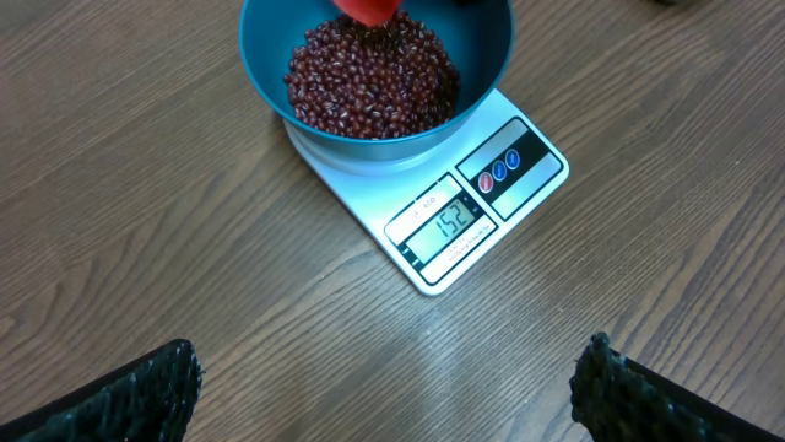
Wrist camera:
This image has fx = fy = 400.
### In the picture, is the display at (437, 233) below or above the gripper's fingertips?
above

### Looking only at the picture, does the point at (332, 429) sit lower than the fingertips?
yes

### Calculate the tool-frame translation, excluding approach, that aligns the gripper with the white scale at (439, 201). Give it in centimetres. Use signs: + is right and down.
[3.4, 4.3]

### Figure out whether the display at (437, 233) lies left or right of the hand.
right

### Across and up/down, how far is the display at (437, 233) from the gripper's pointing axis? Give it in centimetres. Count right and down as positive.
[3.1, 6.2]

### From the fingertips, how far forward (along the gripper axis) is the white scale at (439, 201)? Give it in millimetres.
200

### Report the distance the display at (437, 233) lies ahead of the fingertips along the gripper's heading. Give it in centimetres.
18.5

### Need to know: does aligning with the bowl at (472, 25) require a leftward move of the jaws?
no

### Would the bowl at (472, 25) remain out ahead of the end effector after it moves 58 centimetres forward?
no

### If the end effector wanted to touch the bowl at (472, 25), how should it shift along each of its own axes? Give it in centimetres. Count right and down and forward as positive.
[5.6, -7.4, 24.7]

